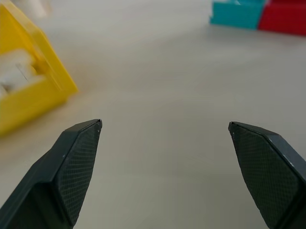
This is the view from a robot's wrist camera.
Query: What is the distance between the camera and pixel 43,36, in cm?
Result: Looks like 17.9 cm.
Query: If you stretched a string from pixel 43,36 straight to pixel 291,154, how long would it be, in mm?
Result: They're about 212 mm apart.
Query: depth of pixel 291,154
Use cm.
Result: About 6.4 cm.
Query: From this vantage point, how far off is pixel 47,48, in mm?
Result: Roughly 182 mm from the viewpoint.
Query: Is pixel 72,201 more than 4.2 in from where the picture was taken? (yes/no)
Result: No
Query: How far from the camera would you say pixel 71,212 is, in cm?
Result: It's roughly 6.5 cm from the lens.
